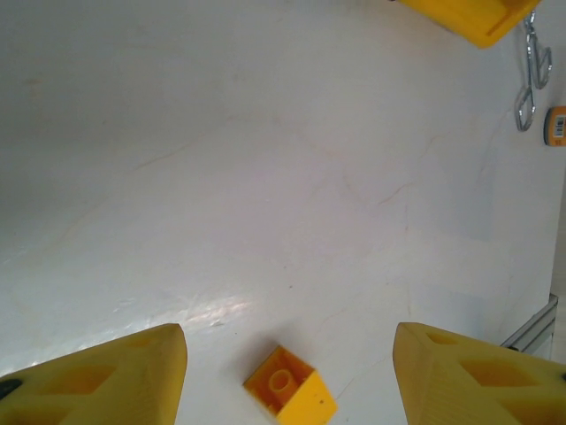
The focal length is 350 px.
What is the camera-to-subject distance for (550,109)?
1.499 ft

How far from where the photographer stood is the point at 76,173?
0.430 ft

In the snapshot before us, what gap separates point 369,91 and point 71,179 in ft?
0.597

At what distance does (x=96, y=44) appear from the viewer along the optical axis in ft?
0.427

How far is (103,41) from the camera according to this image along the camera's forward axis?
0.430 feet

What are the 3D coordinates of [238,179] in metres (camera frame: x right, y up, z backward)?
(-0.023, 0.016, -0.176)

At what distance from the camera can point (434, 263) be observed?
0.314 m

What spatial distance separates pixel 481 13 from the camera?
23.3 centimetres

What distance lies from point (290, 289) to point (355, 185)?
0.268ft

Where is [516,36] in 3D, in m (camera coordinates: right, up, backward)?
(0.247, 0.185, -0.364)

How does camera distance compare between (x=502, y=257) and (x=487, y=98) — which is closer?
(x=487, y=98)

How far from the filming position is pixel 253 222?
0.185 m

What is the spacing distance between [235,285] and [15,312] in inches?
3.65

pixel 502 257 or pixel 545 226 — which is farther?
pixel 545 226

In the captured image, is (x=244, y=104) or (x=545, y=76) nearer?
(x=244, y=104)

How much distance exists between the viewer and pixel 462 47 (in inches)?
11.76

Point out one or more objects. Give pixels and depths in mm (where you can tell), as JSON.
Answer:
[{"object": "metal clip", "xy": [531, 76], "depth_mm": 396}, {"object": "orange-capped bottle", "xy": [557, 127]}]

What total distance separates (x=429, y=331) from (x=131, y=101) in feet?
0.441
